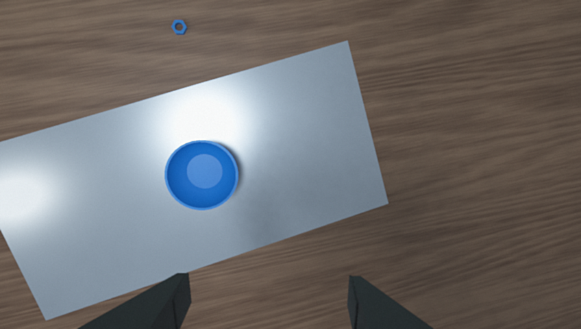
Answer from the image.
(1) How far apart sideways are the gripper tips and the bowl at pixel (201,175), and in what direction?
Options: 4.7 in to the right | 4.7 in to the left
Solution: 4.7 in to the left
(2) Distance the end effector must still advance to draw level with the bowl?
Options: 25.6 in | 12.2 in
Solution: 12.2 in
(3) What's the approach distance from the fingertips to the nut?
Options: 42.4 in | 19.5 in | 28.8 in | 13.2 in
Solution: 13.2 in
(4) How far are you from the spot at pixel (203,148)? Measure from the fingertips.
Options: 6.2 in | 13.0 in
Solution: 13.0 in
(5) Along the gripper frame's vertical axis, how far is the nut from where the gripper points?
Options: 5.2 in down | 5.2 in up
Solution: 5.2 in up
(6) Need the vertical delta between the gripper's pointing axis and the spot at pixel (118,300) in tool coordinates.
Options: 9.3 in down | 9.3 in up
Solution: 9.3 in down
